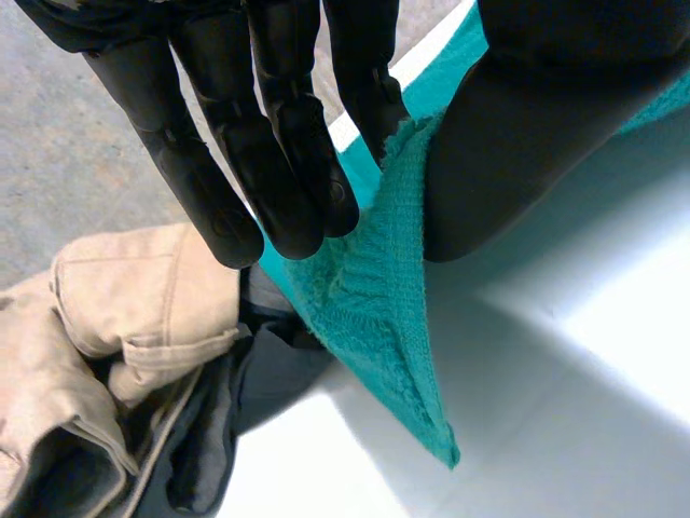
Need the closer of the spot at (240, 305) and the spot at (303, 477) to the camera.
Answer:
spot at (303, 477)
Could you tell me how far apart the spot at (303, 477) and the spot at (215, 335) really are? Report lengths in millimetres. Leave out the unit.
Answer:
81
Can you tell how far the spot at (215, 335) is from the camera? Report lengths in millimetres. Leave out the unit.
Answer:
217
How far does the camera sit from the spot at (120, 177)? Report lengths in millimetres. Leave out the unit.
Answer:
554
